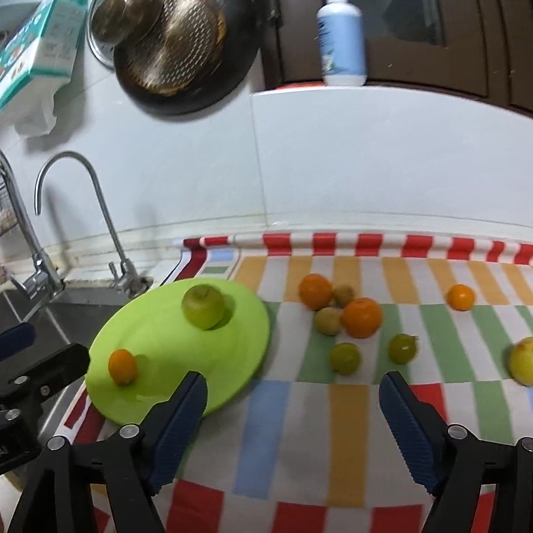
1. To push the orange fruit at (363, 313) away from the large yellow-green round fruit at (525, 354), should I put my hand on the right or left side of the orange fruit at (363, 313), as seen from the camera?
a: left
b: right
b
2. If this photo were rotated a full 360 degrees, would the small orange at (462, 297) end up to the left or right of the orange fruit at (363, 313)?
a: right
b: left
a
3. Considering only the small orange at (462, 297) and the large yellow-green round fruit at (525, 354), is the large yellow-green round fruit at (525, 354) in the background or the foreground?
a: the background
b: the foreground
b
